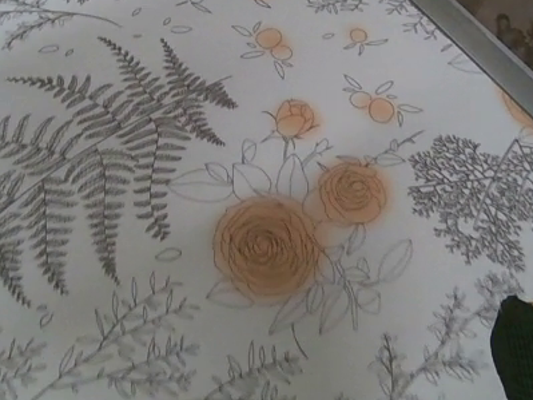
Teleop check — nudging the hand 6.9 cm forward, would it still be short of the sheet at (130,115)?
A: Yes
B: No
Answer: A
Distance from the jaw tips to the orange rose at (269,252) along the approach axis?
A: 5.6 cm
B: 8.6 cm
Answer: B
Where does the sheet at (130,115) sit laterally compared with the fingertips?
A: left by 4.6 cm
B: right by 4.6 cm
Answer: A
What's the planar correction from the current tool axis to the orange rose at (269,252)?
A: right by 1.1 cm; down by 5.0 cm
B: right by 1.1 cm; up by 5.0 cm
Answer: A
